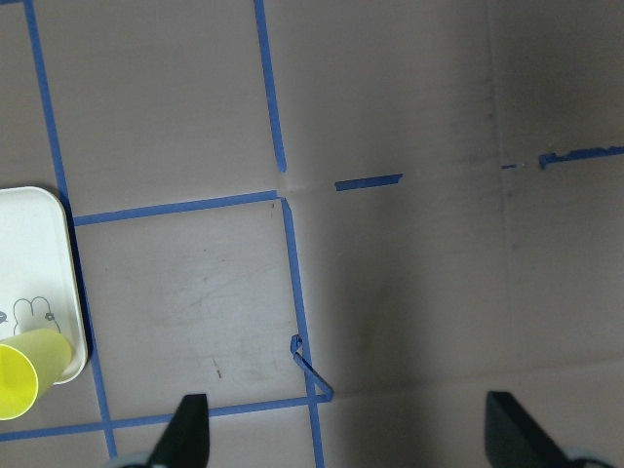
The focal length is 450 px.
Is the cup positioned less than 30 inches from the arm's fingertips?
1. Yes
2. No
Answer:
1
